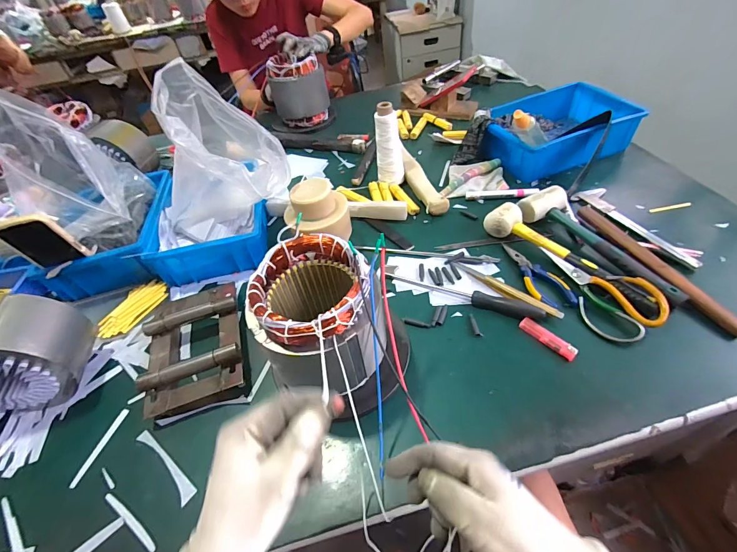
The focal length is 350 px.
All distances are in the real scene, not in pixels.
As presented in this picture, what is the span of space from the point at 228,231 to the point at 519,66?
2.017m

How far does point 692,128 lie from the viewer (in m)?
1.090

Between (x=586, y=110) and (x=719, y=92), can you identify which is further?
(x=719, y=92)

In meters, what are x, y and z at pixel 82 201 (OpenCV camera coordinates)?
(-0.488, -0.128, 0.600)

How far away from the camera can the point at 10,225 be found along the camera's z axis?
20.53 inches

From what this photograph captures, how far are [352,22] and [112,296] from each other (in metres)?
1.078

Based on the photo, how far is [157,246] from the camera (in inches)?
24.77

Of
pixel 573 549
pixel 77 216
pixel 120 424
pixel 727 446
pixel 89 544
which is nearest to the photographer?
pixel 573 549

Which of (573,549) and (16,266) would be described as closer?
(573,549)

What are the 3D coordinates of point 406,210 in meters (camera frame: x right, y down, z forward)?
(0.077, -0.130, 0.700)

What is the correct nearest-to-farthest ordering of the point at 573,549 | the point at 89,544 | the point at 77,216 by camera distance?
the point at 573,549, the point at 89,544, the point at 77,216

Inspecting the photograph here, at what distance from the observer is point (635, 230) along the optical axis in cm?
62.9

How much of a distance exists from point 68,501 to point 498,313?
23.96 inches

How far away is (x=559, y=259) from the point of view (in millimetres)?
569

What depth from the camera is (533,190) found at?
70.9 cm

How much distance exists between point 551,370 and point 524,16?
2.166 m

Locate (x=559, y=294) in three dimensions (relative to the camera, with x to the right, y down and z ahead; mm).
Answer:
(297, 29, 545)

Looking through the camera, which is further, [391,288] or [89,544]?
[391,288]

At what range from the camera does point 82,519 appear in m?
0.410

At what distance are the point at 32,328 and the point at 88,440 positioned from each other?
170 mm

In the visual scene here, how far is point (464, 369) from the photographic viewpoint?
0.486m

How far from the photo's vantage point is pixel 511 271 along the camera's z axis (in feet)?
1.919

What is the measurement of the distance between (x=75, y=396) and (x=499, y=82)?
4.301 ft
